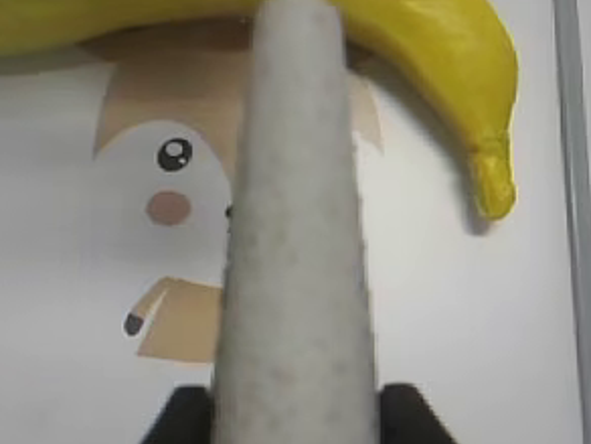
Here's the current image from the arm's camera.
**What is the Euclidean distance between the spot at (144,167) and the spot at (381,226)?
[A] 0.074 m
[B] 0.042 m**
[A]

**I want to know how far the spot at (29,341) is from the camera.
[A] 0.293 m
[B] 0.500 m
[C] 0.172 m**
[A]

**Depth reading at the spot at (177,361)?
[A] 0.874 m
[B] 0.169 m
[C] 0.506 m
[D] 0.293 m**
[D]

